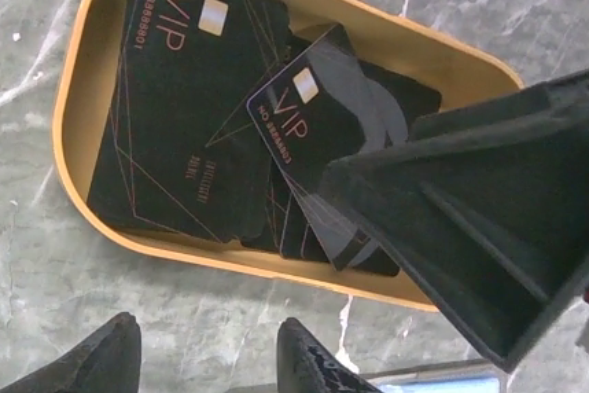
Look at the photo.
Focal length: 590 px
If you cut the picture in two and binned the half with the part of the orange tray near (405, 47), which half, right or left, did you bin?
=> right
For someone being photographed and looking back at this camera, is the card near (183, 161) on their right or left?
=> right
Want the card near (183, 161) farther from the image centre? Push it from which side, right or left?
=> right
